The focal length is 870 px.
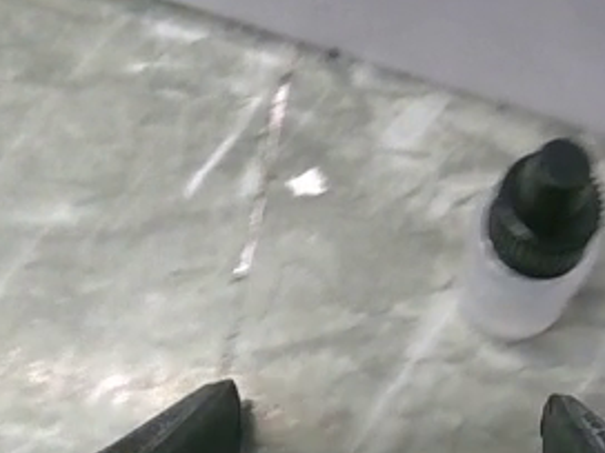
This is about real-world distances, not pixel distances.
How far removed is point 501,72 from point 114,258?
8.0 cm

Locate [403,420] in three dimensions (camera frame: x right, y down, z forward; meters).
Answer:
(0.018, 0.035, 0.152)

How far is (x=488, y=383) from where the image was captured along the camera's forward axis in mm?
152

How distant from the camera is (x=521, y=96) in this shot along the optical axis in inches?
6.61

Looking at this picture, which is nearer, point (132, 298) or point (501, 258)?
point (501, 258)

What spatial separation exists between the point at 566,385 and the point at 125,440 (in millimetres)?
78

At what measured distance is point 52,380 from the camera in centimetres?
16.1

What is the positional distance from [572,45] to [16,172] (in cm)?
10.7

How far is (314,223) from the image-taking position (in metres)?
0.17

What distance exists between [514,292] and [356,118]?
56mm

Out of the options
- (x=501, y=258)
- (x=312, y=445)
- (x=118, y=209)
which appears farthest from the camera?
(x=118, y=209)

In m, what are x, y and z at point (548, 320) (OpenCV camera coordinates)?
(0.043, 0.017, 0.149)

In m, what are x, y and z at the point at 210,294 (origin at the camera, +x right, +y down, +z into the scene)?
(-0.017, 0.013, 0.164)

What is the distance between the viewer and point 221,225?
169 millimetres

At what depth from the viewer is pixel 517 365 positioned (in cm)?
15.3

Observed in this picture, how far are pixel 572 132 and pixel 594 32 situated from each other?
0.03 meters

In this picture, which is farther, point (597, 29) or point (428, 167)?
point (428, 167)

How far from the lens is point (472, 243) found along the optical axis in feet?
0.51

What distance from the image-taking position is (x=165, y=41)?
185 mm

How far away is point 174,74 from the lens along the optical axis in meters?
0.18

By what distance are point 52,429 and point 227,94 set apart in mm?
72

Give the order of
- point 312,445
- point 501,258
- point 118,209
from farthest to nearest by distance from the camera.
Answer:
point 118,209 → point 312,445 → point 501,258
